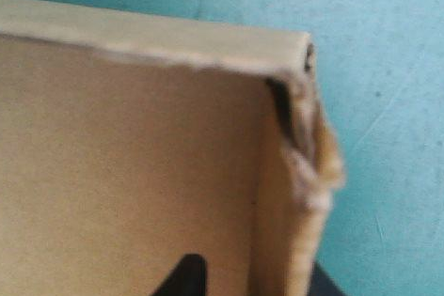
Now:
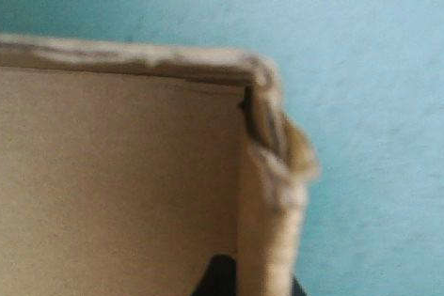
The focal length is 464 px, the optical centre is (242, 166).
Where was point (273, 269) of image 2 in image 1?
on the gripper
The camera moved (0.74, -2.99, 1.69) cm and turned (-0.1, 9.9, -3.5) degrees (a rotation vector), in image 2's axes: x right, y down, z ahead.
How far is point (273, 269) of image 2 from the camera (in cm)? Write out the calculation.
Same point in image 1: it moves with the camera, so can't triangulate
Depth by eye ≈ 11.0 cm
